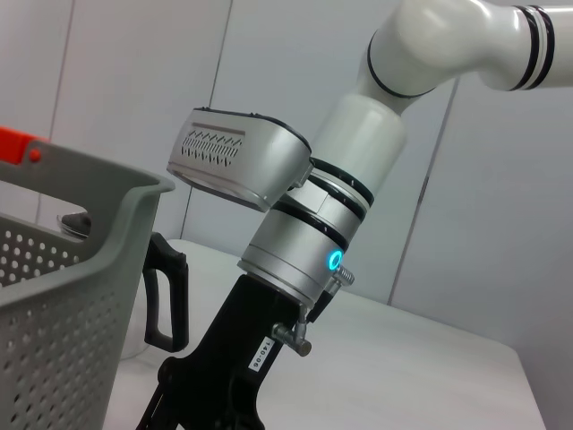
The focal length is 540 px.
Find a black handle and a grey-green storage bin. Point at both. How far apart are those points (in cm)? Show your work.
Black handle: pixel (164, 259), depth ≈ 48.7 cm
Grey-green storage bin: pixel (68, 290), depth ≈ 26.3 cm
Difference in the image plane ≈ 0.3 cm
Depth difference = 48.7 − 26.3 = 22.4 cm
Straight-line distance = √(difference in the image plane² + depth difference²) = √(0.3² + 22.4²) = 22.4 cm
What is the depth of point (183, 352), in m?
0.559
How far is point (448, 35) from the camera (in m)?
0.339
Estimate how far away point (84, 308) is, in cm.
28.7
